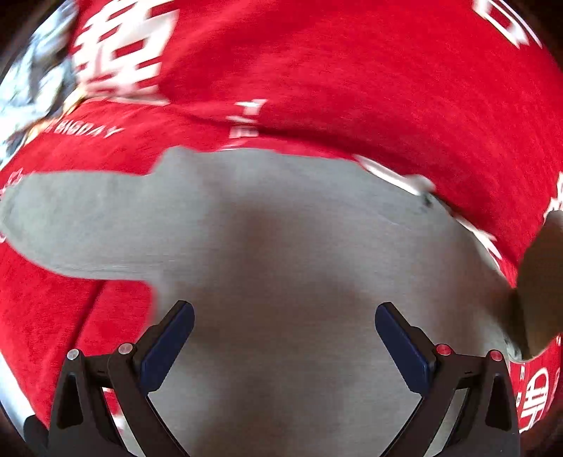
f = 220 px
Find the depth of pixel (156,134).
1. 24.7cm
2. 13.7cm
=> 1
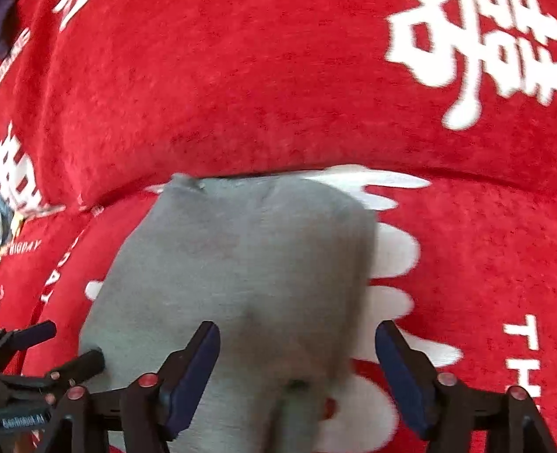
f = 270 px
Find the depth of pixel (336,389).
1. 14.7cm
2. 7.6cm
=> 1
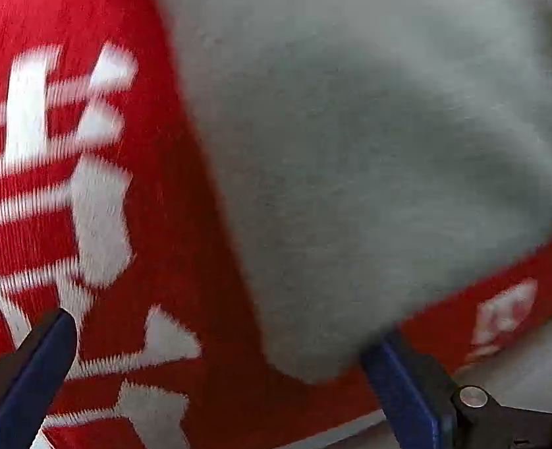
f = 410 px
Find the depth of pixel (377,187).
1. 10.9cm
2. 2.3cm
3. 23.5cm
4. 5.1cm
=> 1
